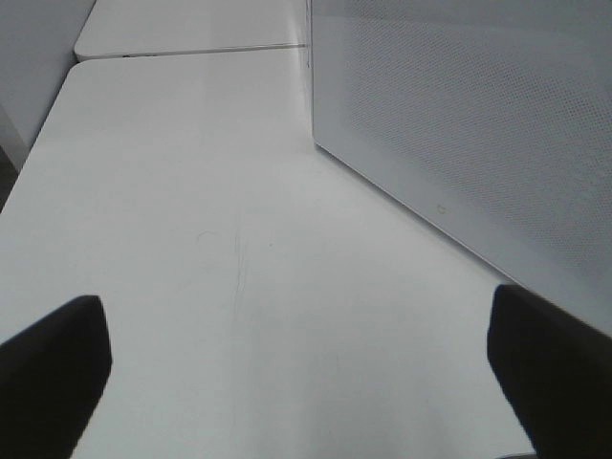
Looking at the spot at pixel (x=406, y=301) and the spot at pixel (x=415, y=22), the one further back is the spot at pixel (x=406, y=301).
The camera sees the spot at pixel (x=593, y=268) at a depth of 0.334 m.
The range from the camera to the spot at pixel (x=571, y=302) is 0.367 m.
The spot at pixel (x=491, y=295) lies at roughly 0.405 m from the camera.
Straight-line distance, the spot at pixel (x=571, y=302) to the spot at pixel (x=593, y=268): 0.045 m.
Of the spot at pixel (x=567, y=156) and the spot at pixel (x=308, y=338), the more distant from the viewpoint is the spot at pixel (x=308, y=338).
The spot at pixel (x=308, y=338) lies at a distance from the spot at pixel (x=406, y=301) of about 0.090 m.
